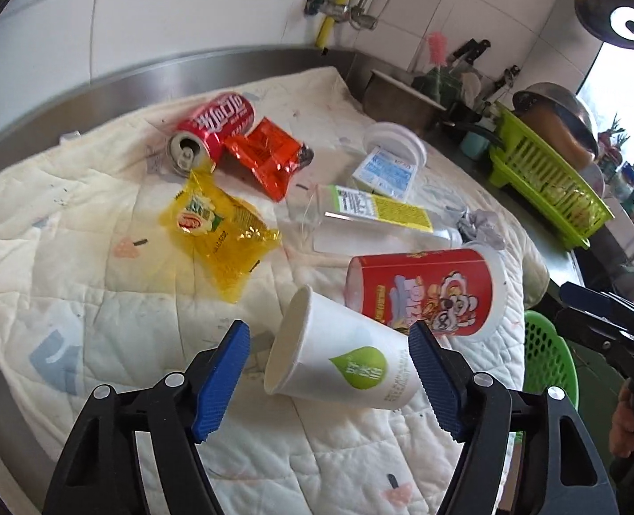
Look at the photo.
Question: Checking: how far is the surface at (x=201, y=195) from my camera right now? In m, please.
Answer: That's 0.176 meters.

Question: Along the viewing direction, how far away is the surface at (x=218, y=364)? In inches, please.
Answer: About 3.3 inches.

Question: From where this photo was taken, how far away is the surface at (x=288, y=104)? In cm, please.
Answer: I'd say 43.0 centimeters.

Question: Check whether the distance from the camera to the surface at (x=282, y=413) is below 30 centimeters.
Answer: yes

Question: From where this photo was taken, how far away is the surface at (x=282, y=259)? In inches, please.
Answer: The surface at (x=282, y=259) sits about 9.3 inches away.

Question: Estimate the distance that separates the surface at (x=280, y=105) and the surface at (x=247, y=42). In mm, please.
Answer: 133 millimeters

